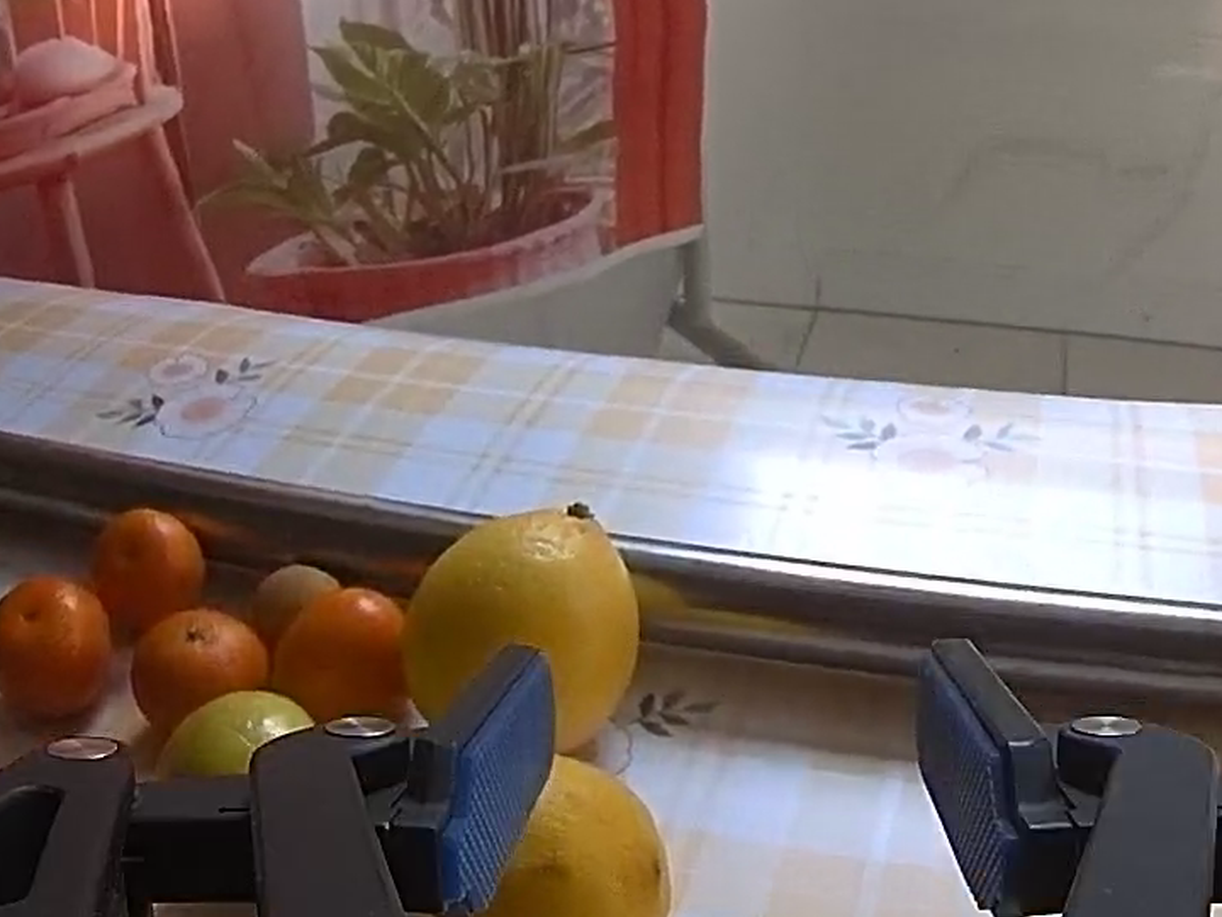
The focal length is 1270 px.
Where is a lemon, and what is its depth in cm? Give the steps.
Pixel: (537, 576)
Edges: (414, 593), (636, 642)
Span in pixels = √((636 − 414)² + (642 − 593)²) = 227 px
Physical span ≈ 5.4 cm
Depth = focal length × physical span / span in pixels = 1270 × 5.4 / 227 = 30.2 cm
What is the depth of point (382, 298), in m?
1.11
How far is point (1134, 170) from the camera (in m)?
1.35
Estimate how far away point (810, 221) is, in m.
1.45
